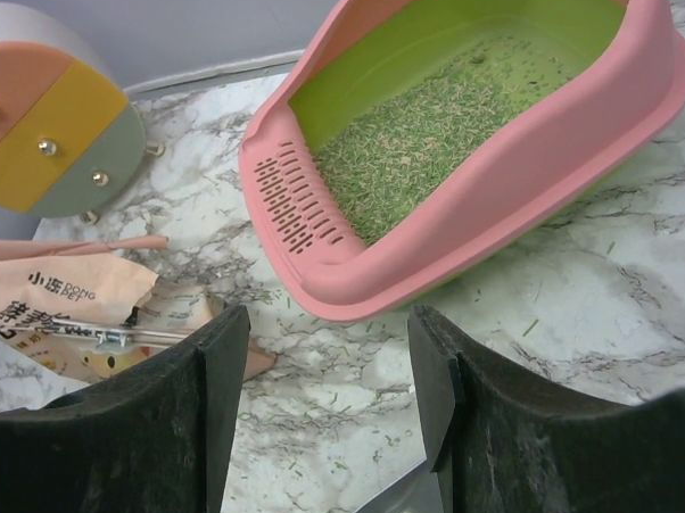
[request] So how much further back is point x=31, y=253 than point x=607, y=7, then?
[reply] From the viewpoint, point x=31, y=253 is farther than point x=607, y=7 by approximately 7.6 cm.
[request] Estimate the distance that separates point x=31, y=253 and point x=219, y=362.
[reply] The 3D distance between point x=31, y=253 and point x=219, y=362 comes to 42.4 cm.
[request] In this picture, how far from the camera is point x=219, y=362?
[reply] The z-distance from the camera to point x=219, y=362 is 11.1 cm.
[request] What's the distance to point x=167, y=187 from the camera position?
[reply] The depth of point x=167, y=187 is 66.0 cm.
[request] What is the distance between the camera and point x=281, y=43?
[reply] Seen from the camera, point x=281, y=43 lies at a depth of 64.6 cm.
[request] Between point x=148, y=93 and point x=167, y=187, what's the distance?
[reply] The actual distance between point x=148, y=93 and point x=167, y=187 is close to 24.0 cm.
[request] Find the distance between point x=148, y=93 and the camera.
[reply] Point x=148, y=93 has a depth from the camera of 78.8 cm.
